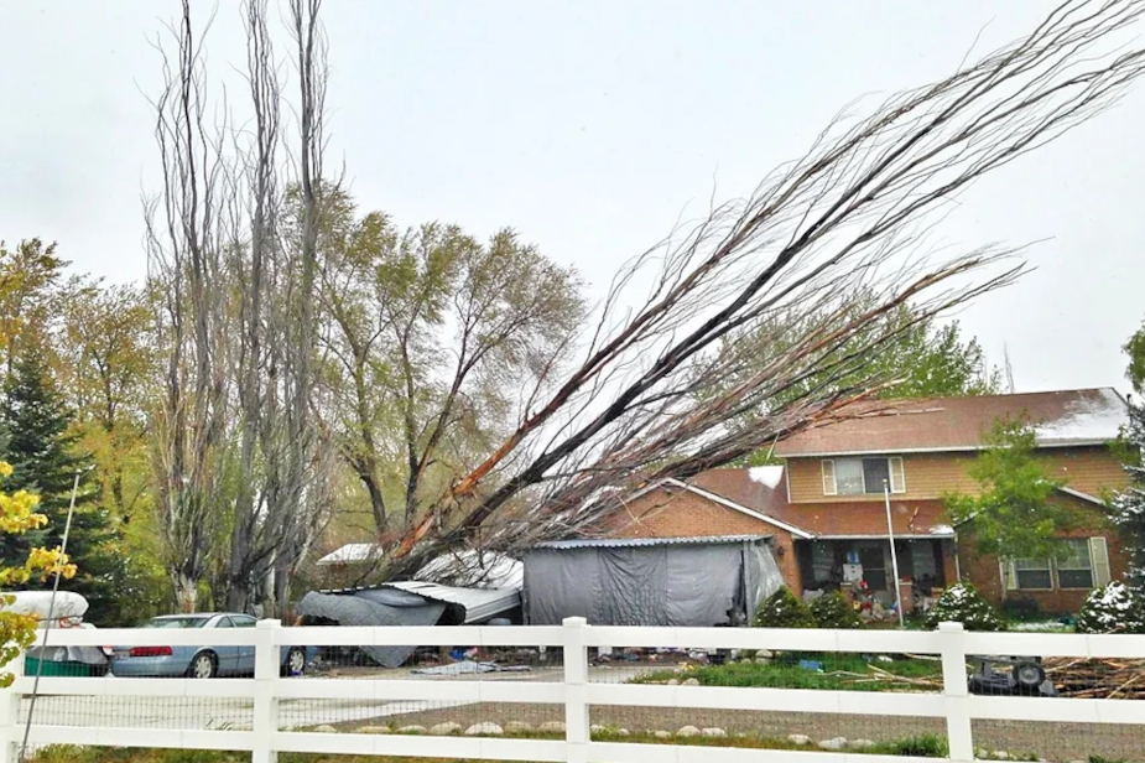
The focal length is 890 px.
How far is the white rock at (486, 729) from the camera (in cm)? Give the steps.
Edge pixels: (465, 731), (504, 731)
Real size ≈ 24.2 cm
Apparent size = 504 − 465 = 39 px
Depth = focal length × real size / apparent size = 890 × 24.2 / 39 = 552.3 cm
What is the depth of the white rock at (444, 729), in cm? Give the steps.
Edge pixels: (429, 729), (462, 728)
Real size ≈ 21.3 cm
Apparent size = √((462 − 429)² + (729 − 728)²) = 33 px
Depth = focal length × real size / apparent size = 890 × 21.3 / 33 = 574.5 cm
